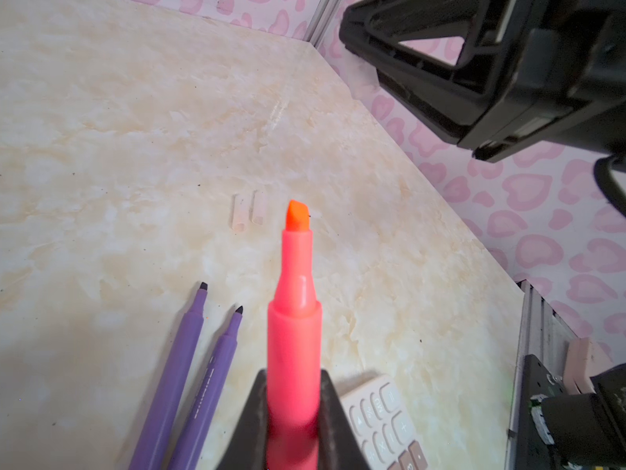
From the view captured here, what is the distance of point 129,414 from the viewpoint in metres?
0.15

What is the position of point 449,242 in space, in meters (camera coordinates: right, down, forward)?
(0.241, 0.012, 0.494)

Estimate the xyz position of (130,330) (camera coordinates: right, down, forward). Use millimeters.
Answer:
(-123, 60, 167)

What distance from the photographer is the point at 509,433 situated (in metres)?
0.32

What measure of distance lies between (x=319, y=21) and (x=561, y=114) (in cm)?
71.8

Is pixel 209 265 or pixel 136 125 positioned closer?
pixel 209 265

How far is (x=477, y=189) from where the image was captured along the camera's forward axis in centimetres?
60.4

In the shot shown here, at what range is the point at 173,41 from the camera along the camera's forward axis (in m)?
0.36

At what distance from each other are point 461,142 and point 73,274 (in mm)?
248

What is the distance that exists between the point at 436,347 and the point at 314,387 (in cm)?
31.3

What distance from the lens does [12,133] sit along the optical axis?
0.18 meters

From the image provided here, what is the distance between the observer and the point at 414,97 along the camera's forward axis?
14.7cm

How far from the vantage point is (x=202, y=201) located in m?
0.25

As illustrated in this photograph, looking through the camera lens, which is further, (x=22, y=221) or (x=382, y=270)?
(x=382, y=270)

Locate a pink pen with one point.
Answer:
(294,325)

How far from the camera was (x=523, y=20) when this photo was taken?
0.10 metres

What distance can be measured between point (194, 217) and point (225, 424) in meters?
0.16

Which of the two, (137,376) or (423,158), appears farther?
(423,158)
